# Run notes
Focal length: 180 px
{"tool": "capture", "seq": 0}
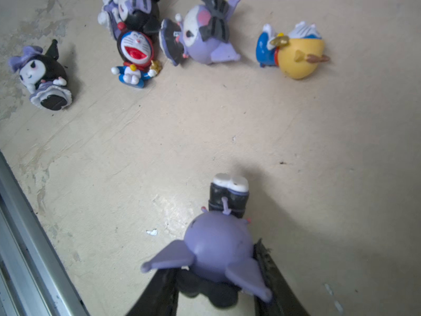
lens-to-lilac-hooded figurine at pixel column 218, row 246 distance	79 mm.
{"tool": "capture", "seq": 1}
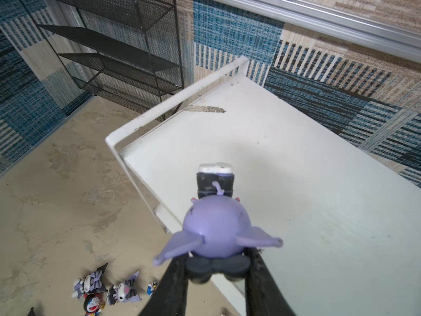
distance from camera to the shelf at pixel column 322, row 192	173 mm.
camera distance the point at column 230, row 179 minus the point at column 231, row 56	-365 mm.
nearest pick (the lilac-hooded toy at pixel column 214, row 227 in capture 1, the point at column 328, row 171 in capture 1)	The lilac-hooded toy at pixel column 214, row 227 in capture 1.
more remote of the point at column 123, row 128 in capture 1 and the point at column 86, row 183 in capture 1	The point at column 86, row 183 in capture 1.
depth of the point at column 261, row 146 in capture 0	129 mm.
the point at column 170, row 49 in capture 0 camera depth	140 mm.
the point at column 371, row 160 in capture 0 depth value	108 mm.
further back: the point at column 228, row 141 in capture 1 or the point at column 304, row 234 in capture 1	The point at column 228, row 141 in capture 1.
